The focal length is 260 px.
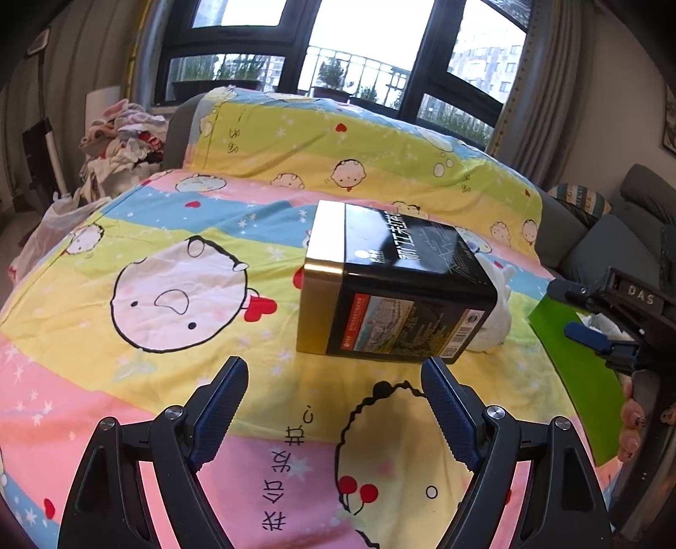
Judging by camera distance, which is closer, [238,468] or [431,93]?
[238,468]

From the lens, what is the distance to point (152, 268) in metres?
0.227

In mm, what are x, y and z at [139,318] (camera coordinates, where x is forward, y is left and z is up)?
(183, 174, -25)

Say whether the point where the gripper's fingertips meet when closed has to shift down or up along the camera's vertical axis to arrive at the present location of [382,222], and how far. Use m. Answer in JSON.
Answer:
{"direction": "up", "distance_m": 0.092}

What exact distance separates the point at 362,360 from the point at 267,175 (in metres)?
0.455

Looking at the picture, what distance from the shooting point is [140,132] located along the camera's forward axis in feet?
1.307

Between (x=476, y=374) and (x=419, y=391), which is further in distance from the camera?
(x=476, y=374)

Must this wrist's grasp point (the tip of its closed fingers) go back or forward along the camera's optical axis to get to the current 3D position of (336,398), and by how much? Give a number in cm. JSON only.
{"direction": "forward", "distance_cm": 5.1}

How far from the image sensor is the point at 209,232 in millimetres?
296

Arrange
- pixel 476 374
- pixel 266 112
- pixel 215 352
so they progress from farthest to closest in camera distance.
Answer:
pixel 266 112 → pixel 476 374 → pixel 215 352

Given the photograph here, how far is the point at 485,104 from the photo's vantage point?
898 mm

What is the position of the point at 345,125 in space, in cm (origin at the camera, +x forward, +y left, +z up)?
(48.5, -2.3, 35.7)

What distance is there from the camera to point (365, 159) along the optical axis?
0.514 meters

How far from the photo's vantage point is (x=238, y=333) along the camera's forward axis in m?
0.208

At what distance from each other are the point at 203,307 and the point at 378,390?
0.170 metres

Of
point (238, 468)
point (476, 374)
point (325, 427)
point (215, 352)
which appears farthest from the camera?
point (476, 374)

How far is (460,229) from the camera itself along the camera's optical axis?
52.0cm

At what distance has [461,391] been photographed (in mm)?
84

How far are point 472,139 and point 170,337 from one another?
1.538 m

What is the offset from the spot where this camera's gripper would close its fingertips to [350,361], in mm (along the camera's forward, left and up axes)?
(79, -13, -24)

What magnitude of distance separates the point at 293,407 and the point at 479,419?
13.2cm

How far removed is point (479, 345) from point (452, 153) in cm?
53.4

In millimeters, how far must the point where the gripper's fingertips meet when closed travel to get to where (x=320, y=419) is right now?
67

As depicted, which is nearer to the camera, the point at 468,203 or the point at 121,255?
the point at 121,255

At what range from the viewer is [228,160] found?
18.81 inches

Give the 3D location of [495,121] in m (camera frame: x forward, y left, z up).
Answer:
(0.954, -0.833, 0.873)

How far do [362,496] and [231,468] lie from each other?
0.082 meters
